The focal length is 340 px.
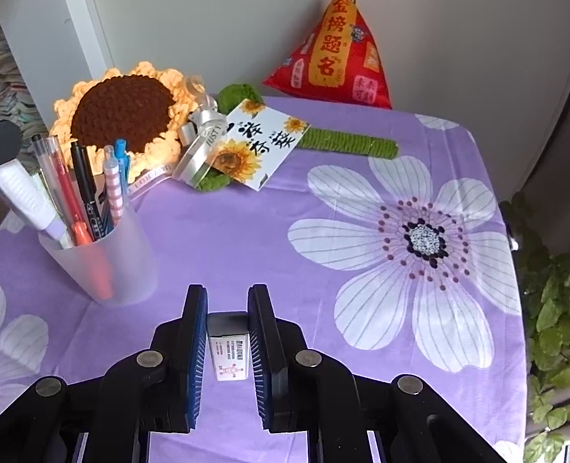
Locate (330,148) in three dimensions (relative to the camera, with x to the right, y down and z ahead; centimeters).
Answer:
(5.4, -9.3, 37.0)

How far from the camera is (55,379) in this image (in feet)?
0.206

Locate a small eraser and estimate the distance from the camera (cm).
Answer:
[228, 346], 11.8 cm

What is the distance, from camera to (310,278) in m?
0.286

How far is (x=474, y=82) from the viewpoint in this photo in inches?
22.14

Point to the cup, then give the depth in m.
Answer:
(115, 261), 0.212 m

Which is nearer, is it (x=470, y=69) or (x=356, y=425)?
(x=356, y=425)

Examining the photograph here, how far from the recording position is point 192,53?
595 mm

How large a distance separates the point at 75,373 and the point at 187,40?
616 mm

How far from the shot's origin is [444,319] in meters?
0.263

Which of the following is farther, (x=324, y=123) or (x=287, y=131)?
(x=324, y=123)

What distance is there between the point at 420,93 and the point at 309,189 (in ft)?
1.442

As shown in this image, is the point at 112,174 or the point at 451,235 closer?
the point at 112,174

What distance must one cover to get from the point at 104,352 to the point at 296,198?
0.231 metres

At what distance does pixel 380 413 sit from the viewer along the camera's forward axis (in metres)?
0.073

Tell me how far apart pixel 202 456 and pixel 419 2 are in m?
0.687

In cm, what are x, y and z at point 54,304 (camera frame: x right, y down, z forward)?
(-21.0, 7.3, 25.3)

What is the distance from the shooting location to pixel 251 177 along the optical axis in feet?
1.059

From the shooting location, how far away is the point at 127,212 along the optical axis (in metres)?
0.210
